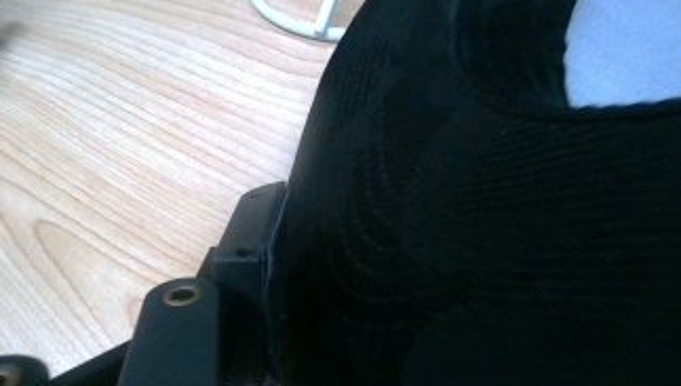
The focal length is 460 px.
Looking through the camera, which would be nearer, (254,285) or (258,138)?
(254,285)

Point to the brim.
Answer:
[523,266]

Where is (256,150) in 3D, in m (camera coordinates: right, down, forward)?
(-0.032, -0.016, 0.172)

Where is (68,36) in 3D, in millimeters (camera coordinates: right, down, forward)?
(-146, -84, 238)

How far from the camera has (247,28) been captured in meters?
0.22

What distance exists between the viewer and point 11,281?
15.5 cm

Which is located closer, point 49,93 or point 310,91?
point 310,91

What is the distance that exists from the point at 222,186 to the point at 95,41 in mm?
131

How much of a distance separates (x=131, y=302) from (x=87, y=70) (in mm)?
133

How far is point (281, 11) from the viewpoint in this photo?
0.715 feet

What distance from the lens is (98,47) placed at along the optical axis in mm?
227

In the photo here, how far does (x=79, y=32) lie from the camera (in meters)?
0.24

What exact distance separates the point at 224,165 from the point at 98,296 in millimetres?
63

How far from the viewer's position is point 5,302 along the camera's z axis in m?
0.15

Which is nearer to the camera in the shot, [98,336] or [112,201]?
[98,336]

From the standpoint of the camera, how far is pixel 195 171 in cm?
17.1

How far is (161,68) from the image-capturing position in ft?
0.69

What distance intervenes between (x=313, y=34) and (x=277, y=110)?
0.139ft
